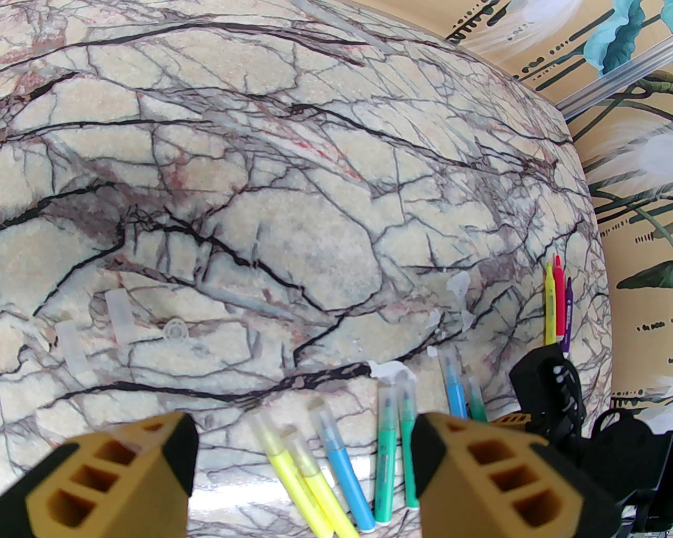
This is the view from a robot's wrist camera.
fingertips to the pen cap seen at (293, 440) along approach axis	81 mm.
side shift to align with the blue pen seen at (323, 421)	Right 23 mm.
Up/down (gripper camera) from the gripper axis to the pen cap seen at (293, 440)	Down.
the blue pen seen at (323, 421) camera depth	238 mm.
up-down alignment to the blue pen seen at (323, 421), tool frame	Down 132 mm.
